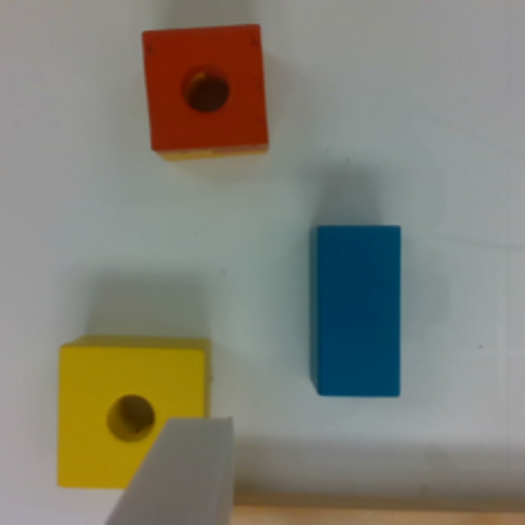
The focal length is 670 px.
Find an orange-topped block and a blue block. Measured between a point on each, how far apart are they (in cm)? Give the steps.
Orange-topped block: at (204, 71), depth ≈ 23.4 cm
Blue block: at (355, 259), depth ≈ 23.0 cm
Difference across the image ≈ 8.4 cm
Depth difference = 23.4 - 23.0 = 0.4 cm
Total distance = √(difference across the image² + depth difference²) = √(8.4² + 0.4²) = 8.4 cm
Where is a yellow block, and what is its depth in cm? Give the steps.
Position in the image: (125, 386)
Edge pixels: (60, 412), (206, 412)
Size in pixels = 206 - 60 = 146 px
Physical size ≈ 5.0 cm
Depth = focal length · physical size / size in pixels = 670 · 5.0 / 146 = 22.9 cm
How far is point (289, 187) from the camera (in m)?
0.257
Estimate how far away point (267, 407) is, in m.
0.261
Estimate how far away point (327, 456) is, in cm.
26.2
